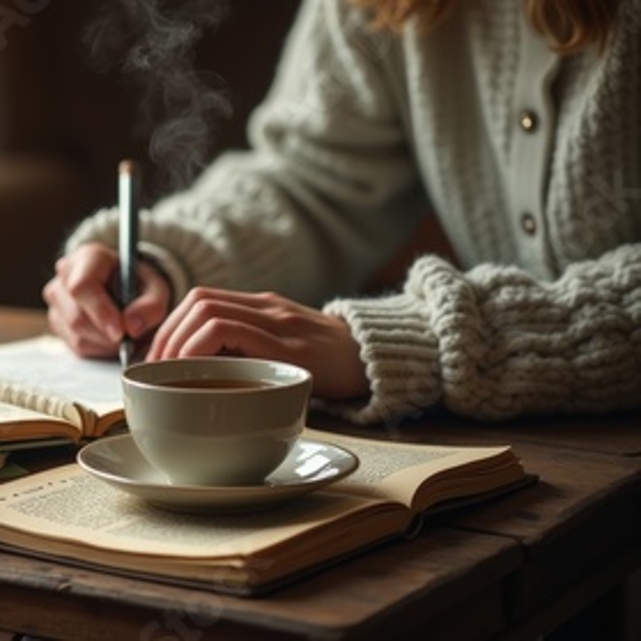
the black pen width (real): 1 cm
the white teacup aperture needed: 9 cm
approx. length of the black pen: 13 cm
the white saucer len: 14 cm
